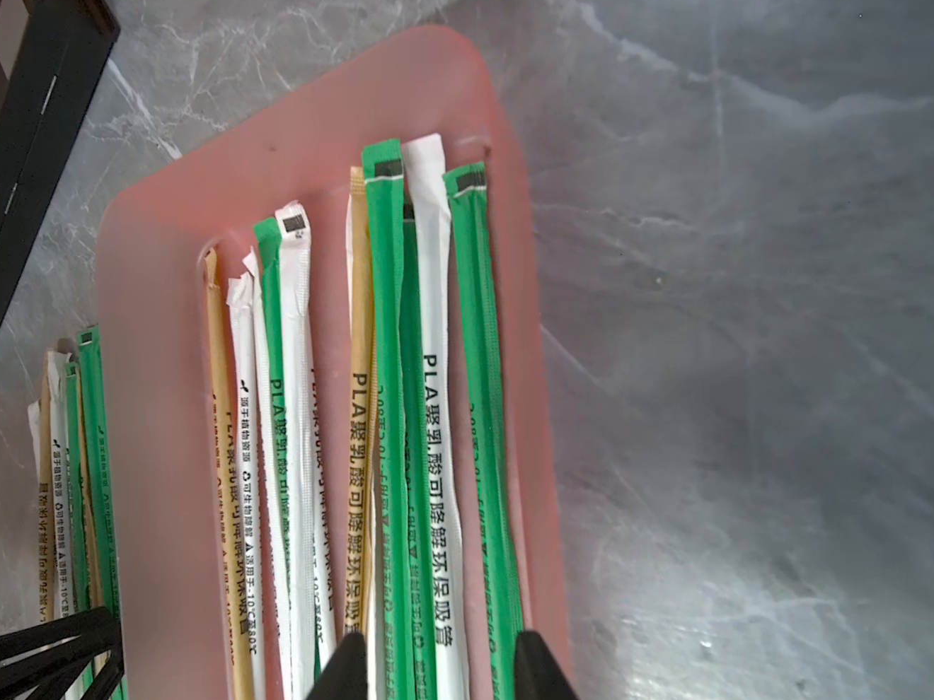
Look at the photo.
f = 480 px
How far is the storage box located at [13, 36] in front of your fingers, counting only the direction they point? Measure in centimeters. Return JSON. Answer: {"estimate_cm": 23.7}
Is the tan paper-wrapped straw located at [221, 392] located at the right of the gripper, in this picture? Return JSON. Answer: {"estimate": false}
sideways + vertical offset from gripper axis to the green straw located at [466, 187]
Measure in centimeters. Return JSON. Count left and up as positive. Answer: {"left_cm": -0.7, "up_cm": 7.4}
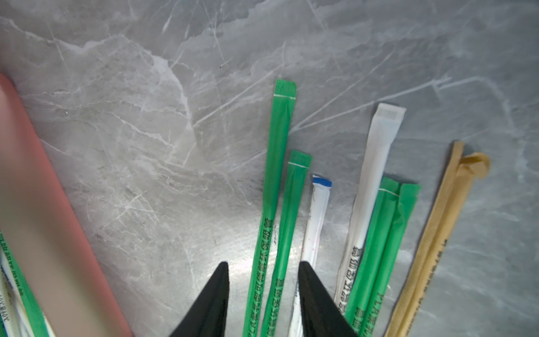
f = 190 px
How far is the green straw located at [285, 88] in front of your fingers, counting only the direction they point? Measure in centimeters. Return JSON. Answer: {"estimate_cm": 6.0}
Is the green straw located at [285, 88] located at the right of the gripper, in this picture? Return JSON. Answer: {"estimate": true}
